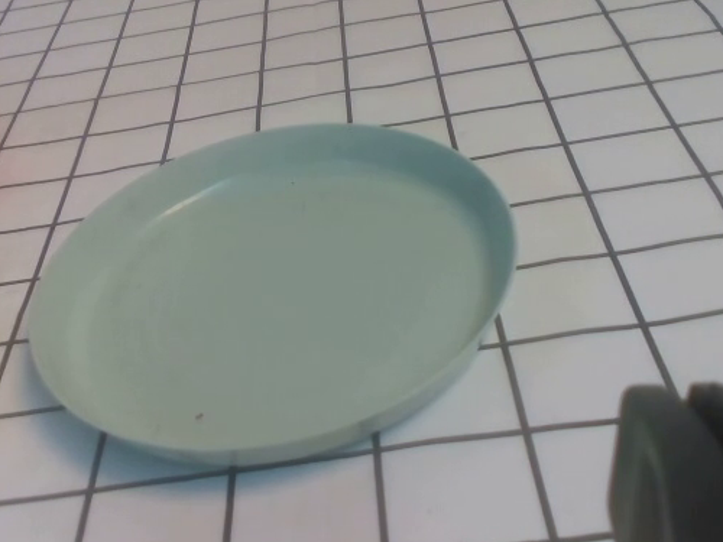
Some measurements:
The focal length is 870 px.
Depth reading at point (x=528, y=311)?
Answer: 34.7 cm
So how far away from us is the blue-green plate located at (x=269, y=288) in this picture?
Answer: 37.3 cm
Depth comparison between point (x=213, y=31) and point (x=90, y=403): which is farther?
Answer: Point (x=213, y=31)
